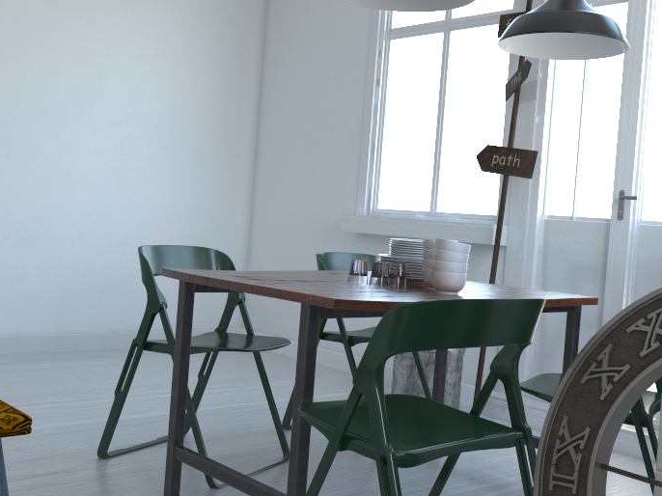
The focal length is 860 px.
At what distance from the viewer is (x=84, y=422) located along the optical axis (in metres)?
4.60

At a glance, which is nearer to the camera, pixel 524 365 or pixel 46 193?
pixel 524 365

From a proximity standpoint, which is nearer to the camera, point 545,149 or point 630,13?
point 630,13

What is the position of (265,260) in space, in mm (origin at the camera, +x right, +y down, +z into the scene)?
(-573, 106, 7572)

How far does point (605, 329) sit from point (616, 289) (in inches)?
110

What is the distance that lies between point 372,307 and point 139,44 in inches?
191

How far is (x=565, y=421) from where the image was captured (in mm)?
2376

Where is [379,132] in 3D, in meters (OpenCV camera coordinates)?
(0.38, -0.89, 6.60)

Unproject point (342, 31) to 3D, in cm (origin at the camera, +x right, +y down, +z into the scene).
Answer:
(9, -176, 691)

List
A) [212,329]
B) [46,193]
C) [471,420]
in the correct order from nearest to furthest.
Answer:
[471,420] → [46,193] → [212,329]

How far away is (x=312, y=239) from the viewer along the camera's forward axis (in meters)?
7.10

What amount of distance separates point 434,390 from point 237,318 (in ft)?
11.9

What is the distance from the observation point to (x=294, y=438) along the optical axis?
2.83 meters

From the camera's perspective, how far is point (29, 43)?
636 centimetres

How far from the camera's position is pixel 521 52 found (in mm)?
4562

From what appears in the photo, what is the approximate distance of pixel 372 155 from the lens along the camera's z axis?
662 centimetres

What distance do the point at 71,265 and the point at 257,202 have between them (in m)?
1.77

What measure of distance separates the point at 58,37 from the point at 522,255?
12.5 feet

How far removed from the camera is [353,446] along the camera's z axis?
2411 millimetres

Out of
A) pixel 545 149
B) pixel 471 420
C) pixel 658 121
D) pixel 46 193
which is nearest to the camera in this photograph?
pixel 471 420

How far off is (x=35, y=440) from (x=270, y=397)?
1.15 meters

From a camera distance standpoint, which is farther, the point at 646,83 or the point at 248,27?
the point at 248,27

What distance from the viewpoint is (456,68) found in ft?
19.9
